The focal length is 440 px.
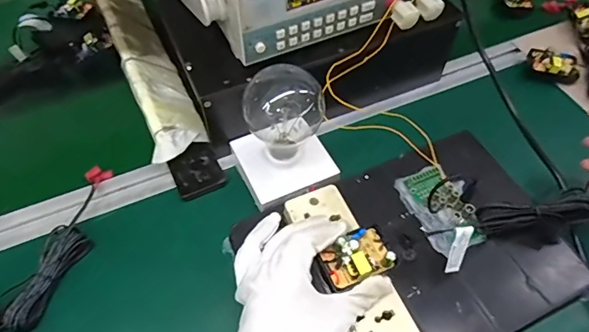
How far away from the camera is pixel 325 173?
1.450ft

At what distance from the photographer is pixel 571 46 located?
587mm

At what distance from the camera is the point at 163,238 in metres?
0.482

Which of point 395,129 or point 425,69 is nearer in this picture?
point 395,129

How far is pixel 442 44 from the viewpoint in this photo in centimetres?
50.1

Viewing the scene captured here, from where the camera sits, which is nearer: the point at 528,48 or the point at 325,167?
the point at 325,167

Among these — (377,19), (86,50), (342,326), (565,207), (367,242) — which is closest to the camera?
(342,326)

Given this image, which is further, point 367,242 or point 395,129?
point 395,129

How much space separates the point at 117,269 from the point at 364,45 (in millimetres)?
347

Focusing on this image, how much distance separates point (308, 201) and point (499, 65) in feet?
1.224

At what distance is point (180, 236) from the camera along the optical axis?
0.490 metres

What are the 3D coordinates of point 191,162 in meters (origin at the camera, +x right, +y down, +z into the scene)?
(-0.111, -0.003, 0.470)

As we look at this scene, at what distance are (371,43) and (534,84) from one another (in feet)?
0.815

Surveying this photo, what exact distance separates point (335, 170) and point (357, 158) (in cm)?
3.3

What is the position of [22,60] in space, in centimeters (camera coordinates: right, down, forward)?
(-34.6, -13.4, 55.2)

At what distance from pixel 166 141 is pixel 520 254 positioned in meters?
0.359

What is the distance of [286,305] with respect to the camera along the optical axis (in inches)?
11.92

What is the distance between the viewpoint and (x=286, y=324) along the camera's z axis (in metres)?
0.300

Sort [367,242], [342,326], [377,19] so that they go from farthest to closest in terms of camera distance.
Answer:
[377,19] > [367,242] > [342,326]

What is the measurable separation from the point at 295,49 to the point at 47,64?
1.172 feet

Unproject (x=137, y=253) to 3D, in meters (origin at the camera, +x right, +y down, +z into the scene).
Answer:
(-0.169, 0.094, 0.469)

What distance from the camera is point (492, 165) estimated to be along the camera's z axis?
446mm

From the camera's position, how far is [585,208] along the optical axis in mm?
376
